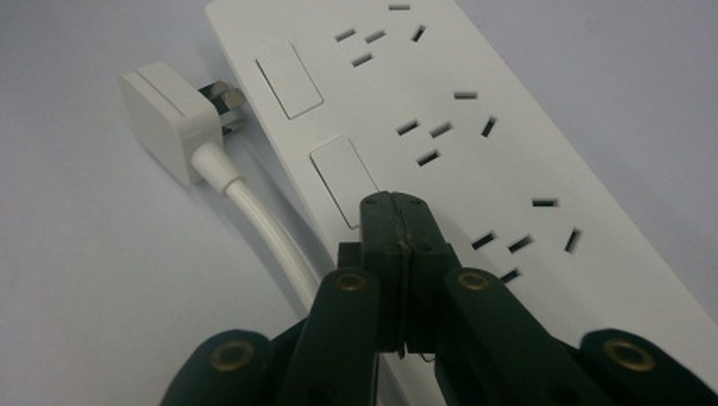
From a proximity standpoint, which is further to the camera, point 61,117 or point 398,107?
point 61,117

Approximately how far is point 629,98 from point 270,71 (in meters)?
0.140

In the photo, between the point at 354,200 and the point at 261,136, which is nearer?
the point at 354,200

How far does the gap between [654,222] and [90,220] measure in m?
0.214

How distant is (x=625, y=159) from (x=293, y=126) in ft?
0.411

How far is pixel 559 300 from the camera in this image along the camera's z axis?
10.5 centimetres

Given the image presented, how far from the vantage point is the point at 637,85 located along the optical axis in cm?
14.7

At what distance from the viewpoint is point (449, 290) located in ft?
0.224

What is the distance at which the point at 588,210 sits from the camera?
0.365ft

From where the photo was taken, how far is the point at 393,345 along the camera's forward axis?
7.9 cm

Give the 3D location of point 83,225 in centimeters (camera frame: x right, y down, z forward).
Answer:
(-10.8, 0.9, 14.4)

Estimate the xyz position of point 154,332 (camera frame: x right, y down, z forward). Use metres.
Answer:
(-0.073, 0.047, 0.132)

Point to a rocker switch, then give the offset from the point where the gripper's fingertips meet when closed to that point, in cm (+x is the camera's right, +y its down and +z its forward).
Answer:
[342, 181], offset (-1.4, -1.5, 0.5)

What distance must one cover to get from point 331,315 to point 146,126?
110 millimetres

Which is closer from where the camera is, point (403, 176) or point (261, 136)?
point (403, 176)

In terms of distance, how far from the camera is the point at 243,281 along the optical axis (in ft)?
0.444

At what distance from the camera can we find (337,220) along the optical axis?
115mm

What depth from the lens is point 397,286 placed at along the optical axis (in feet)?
0.252
